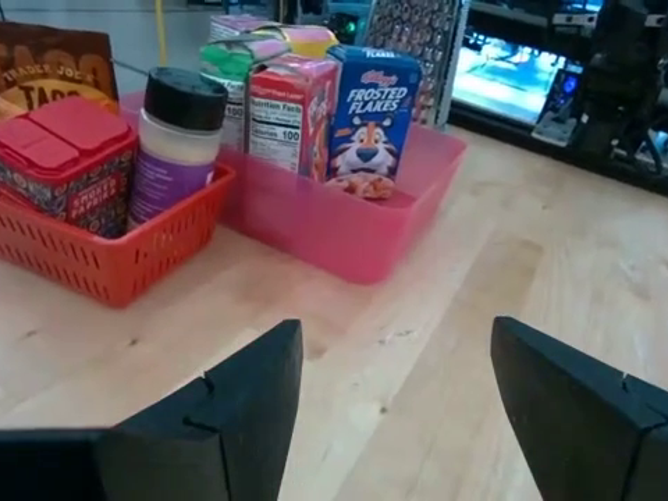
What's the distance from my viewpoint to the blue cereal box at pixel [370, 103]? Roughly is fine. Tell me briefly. The blue cereal box at pixel [370, 103] has a depth from the camera of 37 cm.
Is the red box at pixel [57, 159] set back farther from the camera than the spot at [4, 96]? Nope
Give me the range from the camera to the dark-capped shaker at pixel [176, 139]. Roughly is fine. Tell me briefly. The camera is separated from the dark-capped shaker at pixel [176, 139] by 26 cm.
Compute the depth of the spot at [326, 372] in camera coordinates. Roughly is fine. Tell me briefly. From where the picture was taken, the spot at [326, 372] is about 25 cm away.
